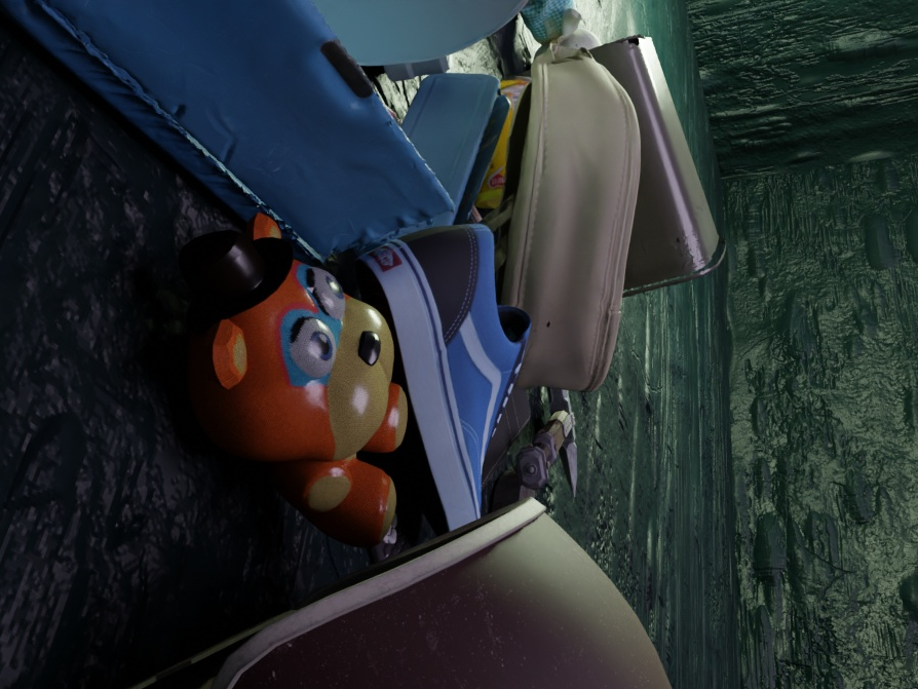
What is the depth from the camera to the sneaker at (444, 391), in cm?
58.2
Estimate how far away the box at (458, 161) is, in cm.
64.4
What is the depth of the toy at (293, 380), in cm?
45.1
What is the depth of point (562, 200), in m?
0.65
